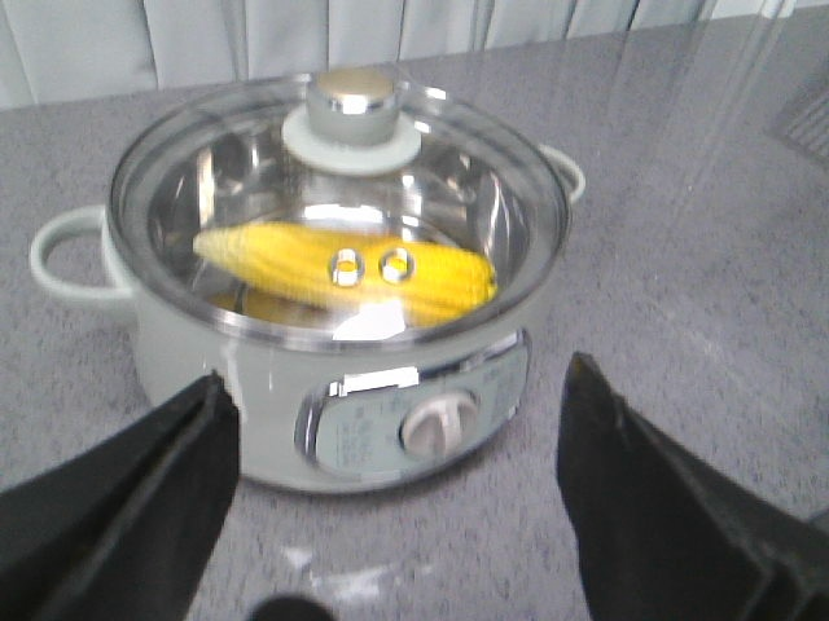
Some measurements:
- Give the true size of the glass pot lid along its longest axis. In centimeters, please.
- 22.7 cm
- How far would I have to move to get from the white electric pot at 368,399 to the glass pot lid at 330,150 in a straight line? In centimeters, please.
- 12.0 cm
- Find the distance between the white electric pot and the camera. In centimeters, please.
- 26.9 cm
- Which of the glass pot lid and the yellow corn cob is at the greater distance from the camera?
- The yellow corn cob
